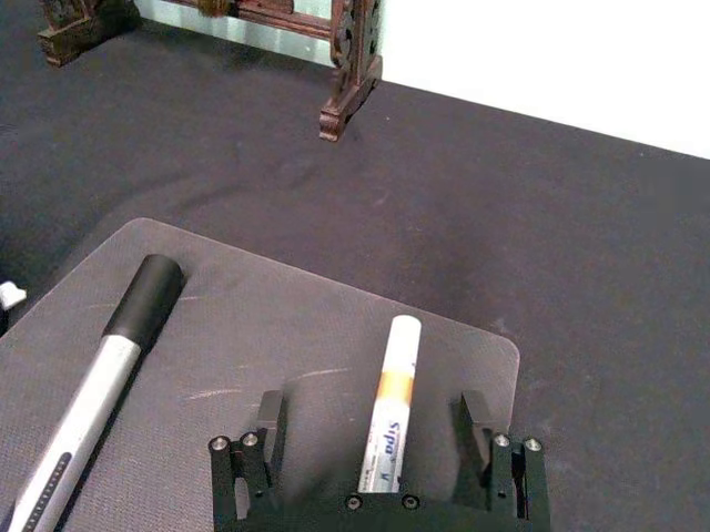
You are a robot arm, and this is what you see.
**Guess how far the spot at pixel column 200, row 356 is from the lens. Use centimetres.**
20.0 cm

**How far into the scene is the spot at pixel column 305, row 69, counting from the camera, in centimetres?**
37.7 cm

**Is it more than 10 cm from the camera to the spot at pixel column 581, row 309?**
yes

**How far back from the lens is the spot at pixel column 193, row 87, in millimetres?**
352 mm

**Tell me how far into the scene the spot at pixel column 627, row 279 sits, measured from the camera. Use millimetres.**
243 mm

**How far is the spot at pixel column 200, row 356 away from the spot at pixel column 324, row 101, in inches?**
9.1 in

